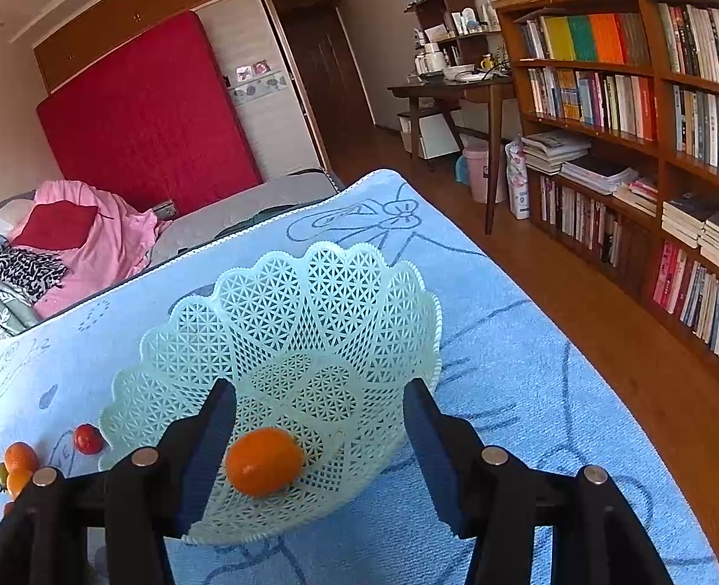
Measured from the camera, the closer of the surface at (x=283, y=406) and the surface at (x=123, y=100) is the surface at (x=283, y=406).
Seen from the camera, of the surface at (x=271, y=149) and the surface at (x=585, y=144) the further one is the surface at (x=271, y=149).
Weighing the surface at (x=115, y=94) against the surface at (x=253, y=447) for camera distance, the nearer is the surface at (x=253, y=447).
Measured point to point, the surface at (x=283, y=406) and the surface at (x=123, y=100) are 3.30m apart.
